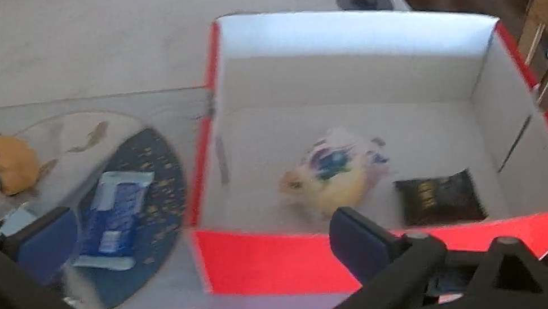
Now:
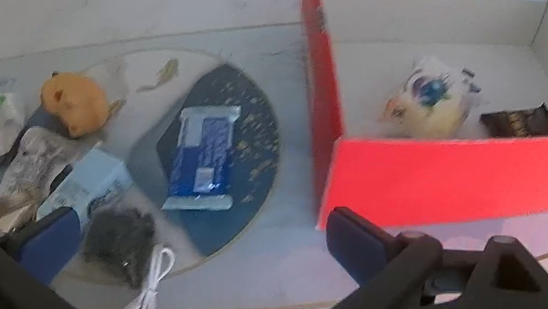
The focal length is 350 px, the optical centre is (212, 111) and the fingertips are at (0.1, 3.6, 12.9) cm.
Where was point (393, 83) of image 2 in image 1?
[296, 153]
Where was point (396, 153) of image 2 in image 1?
[248, 244]
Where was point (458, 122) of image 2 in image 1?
[360, 192]
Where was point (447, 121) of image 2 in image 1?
[346, 192]
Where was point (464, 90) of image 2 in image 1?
[369, 161]
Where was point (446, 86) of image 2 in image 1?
[348, 157]
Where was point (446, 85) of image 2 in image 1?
[348, 157]
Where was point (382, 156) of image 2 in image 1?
[234, 246]
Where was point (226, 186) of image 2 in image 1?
[131, 248]
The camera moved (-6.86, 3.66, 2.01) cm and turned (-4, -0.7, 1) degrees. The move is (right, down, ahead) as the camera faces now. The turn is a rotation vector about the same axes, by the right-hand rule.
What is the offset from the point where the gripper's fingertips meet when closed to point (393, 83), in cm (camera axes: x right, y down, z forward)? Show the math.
Match in image 1: (296, 153)
Lens distortion: too large to triangulate
Estimated depth: about 26.9 cm
Right of the camera: about 15.4 cm
Down from the camera: about -2.3 cm
From the fingertips = (right, down, depth) - fingertips = (15.4, -2.3, 26.9) - (0.1, 3.6, 12.9) = (15.3, -5.9, 14.0) cm
Is that point where the fingertips would close? no
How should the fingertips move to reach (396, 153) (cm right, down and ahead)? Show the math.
Match in image 1: (248, 244)
Lens distortion: too large to triangulate
Estimated depth: about 14.8 cm
Right of the camera: about 8.7 cm
Down from the camera: about 2.0 cm
From the fingertips = (right, down, depth) - fingertips = (8.7, 2.0, 14.8) - (0.1, 3.6, 12.9) = (8.6, -1.6, 1.9) cm
Is that point where the fingertips would close? no
